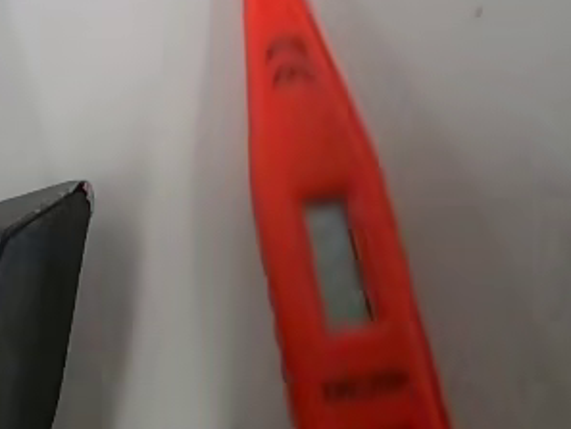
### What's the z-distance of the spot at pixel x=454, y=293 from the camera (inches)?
4.0 in

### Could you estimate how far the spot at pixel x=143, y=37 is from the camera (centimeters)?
11.3 cm

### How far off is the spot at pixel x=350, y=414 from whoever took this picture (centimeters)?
8.5 cm

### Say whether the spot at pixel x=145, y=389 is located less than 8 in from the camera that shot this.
yes

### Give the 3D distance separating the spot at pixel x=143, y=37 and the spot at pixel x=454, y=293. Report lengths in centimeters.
5.8 cm

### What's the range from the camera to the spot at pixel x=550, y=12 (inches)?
4.5 in

